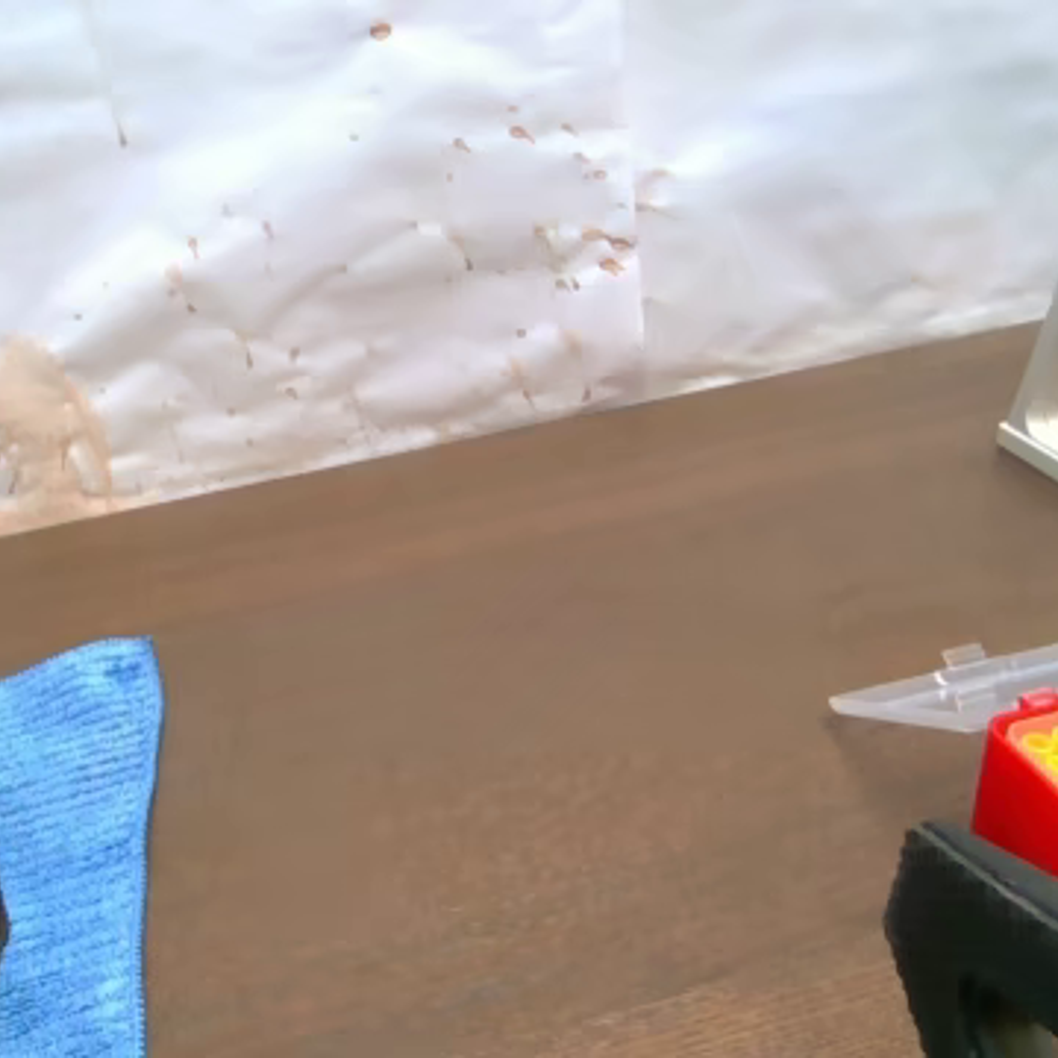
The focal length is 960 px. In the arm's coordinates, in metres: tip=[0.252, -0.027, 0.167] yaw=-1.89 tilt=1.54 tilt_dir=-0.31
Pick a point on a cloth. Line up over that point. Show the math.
Cloth: pixel (60, 794)
Going straight down, the gripper lands: below the picture
Gap right in the picture ≈ -0.179 m
Gap up in the picture ≈ 0.201 m
Picture right, in the arm's axes = (cos(yaw), sin(yaw)) = (cos(-1.89), sin(-1.89)) = (-0.314, -0.949)
Picture up, in the arm's axes = (-sin(yaw), cos(yaw)) = (0.949, -0.314)
Move = gap right · picture right + gap up · picture up = -0.179 · (-0.314, -0.949) + 0.201 · (0.949, -0.314) = (0.247, 0.107) m
Target = tip + move = (0.252, -0.027) + (0.247, 0.107) = (0.499, 0.080) m
Length of the move = √(0.247² + 0.107²) = 0.269 m
Lined up before the move (within 0.02 m)? 0.269 ≥ 0.02, so no
